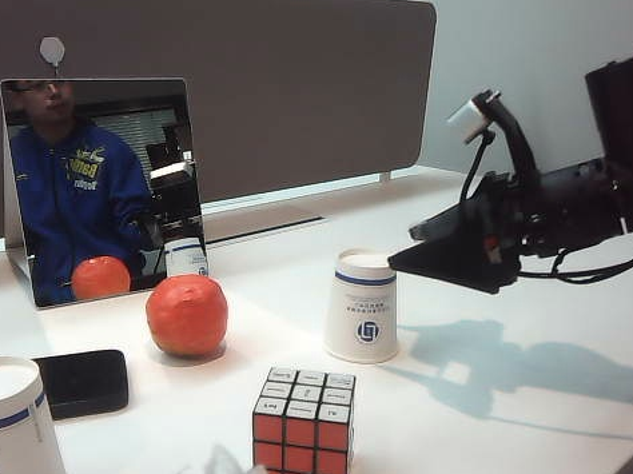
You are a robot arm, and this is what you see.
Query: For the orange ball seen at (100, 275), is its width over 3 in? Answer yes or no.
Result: no
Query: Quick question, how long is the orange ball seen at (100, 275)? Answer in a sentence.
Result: The object referred to as the orange ball seen at (100, 275) is roughly 2.4 in long.
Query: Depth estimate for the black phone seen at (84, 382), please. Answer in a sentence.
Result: The black phone seen at (84, 382) lies at roughly 18.6 in from the camera.
